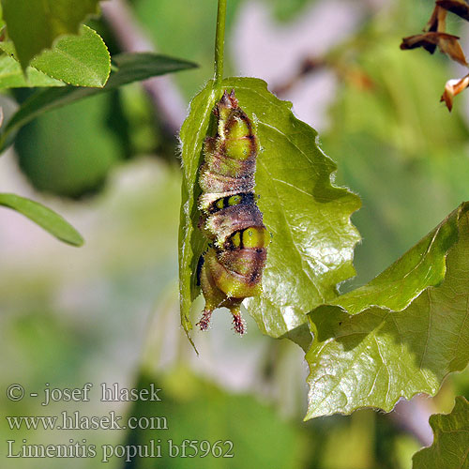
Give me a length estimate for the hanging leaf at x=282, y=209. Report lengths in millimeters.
Approximately 45 mm.
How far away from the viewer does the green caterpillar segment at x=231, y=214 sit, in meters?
Approximately 0.160 m.
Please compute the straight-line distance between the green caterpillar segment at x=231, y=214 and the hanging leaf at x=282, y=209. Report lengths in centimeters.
Approximately 1.1 cm.
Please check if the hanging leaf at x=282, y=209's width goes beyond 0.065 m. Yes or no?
No.
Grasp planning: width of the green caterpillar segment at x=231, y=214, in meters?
Approximately 0.009 m.
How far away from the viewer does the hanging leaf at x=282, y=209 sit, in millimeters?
Approximately 167 mm.
